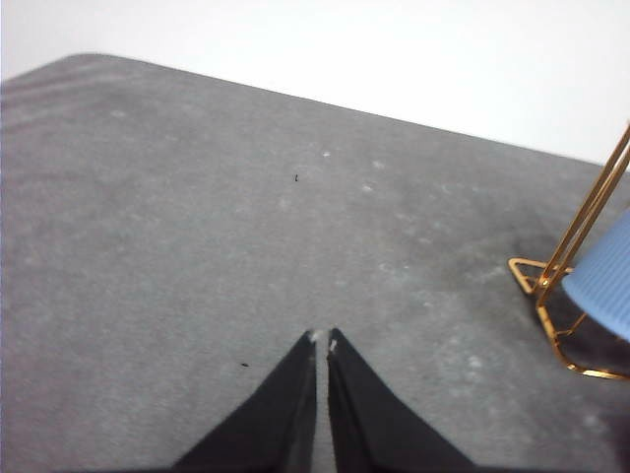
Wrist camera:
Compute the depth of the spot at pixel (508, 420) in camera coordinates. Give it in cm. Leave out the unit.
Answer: 26.5
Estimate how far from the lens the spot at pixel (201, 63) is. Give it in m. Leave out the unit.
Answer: 0.673
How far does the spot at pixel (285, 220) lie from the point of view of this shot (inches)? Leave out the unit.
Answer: 15.5
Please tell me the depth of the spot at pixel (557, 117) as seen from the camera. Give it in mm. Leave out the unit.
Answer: 691
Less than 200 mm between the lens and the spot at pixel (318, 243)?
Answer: No.
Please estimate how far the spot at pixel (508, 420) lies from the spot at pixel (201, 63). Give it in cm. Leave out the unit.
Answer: 62.2
